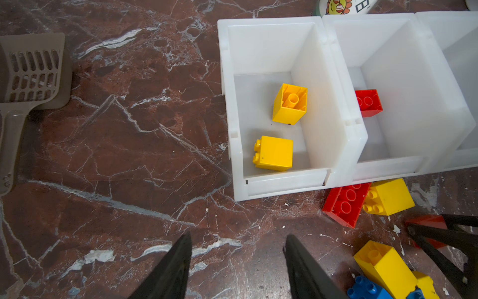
Of the two objects the yellow brick near column 425, row 281 and the long red lego near column 346, row 198, the farther one from the fingertips is the yellow brick.
To reach the yellow lego near column 291, row 99, the yellow brick near column 425, row 281 would have to move horizontally in the image, toward the left.
From the yellow block near column 382, row 265, the jaws are off to the left as seen in the photo.
Vertical direction in the photo, the yellow brick near column 425, row 281 to the yellow lego near column 291, row 99: up.
Vertical direction of the long red lego near column 346, row 198 from the yellow block near column 382, row 265 in the frame: up
